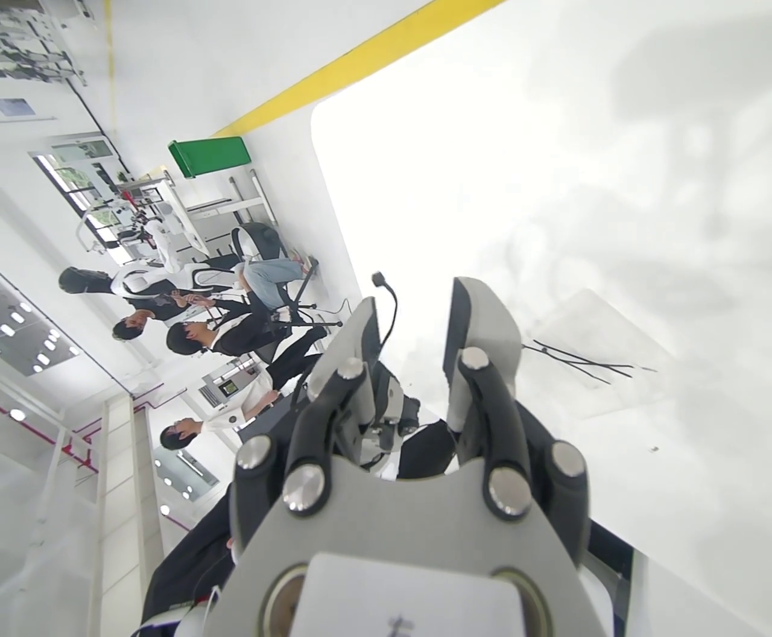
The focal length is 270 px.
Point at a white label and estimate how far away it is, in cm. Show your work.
Position in the image: (415, 594)
Opposite edges: (300, 595), (520, 595)
Apparent span = 520 − 300 = 220 px
Physical span ≈ 3.6 cm
Depth = focal length × physical span ÷ apparent span = 270 × 3.6 ÷ 220 = 4.4 cm
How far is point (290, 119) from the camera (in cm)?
158.2
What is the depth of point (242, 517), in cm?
6.1
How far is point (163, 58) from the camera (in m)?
2.44
